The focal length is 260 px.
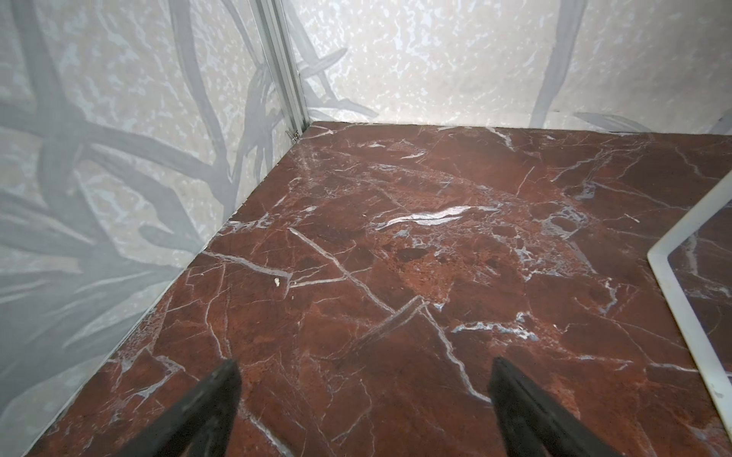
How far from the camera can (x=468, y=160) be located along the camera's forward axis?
1.045ft

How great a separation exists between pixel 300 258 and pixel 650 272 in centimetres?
28.3

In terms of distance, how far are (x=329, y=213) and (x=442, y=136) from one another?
0.199 m

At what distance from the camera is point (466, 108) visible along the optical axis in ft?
1.303

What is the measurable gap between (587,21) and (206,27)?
0.448 m

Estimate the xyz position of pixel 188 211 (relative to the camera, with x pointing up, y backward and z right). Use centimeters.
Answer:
(1.8, -31.2, -21.5)

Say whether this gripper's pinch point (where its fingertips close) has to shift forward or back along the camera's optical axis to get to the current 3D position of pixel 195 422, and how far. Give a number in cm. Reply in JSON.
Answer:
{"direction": "back", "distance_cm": 2.3}

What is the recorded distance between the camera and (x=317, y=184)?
0.318 m

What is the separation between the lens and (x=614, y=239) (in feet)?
0.721

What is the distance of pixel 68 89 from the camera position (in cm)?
20.5

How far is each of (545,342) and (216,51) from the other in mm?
439

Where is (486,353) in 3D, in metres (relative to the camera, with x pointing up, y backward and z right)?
(-0.079, -0.171, 0.081)

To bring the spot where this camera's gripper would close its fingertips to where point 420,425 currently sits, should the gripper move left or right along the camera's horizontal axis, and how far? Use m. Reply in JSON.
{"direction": "right", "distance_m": 0.033}

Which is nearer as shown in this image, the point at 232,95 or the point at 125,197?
the point at 125,197

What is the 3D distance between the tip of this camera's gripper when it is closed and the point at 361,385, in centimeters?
8.5

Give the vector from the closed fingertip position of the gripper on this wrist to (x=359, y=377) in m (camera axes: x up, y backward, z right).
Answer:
(-0.042, -0.076, -0.003)

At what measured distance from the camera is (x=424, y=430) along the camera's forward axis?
148 mm

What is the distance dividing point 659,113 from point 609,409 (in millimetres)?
389

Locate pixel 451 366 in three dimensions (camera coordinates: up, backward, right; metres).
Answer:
(-0.085, -0.168, 0.057)

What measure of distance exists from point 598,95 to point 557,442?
439 millimetres

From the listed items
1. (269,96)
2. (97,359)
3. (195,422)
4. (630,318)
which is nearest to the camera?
(195,422)

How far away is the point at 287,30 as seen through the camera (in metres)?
0.390

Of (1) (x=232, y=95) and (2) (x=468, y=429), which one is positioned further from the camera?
(1) (x=232, y=95)

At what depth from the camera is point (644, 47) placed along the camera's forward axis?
0.300 metres

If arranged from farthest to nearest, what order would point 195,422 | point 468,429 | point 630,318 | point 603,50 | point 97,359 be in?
point 603,50, point 97,359, point 630,318, point 468,429, point 195,422

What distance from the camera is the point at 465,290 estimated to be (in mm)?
203

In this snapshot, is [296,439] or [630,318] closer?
[296,439]
